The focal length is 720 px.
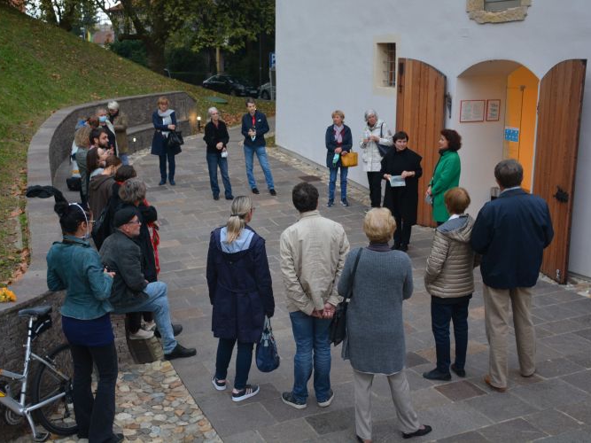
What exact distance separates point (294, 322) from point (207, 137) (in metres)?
7.68

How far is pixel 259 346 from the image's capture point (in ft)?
18.8

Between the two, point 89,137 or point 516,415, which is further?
point 89,137

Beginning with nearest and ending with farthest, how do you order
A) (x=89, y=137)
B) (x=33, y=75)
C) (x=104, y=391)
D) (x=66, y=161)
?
(x=104, y=391) < (x=89, y=137) < (x=66, y=161) < (x=33, y=75)

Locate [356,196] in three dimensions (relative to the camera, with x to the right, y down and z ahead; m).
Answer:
(1.13, -0.47, 13.43)

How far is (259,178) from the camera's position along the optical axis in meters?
15.0

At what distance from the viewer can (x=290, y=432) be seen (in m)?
5.43

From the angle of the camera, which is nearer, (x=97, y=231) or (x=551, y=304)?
(x=97, y=231)

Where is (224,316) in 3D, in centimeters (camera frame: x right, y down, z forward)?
(-55, 75, 565)

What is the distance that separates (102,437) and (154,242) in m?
2.34

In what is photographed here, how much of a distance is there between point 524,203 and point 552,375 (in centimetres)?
163

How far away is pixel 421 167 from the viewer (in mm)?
10387

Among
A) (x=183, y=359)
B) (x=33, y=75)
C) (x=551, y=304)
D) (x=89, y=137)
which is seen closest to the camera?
(x=183, y=359)

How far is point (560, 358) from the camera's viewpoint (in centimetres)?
674

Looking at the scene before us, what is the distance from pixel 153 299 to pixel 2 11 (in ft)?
62.3

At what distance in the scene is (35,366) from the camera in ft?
17.7

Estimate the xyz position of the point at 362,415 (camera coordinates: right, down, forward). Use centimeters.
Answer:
(48, 139, 517)

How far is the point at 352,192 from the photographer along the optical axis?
541 inches

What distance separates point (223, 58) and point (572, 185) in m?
41.9

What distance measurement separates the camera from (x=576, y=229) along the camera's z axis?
8.94m

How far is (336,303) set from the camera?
17.9 ft

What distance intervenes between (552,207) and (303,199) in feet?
15.6

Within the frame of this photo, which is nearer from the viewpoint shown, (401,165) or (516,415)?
(516,415)
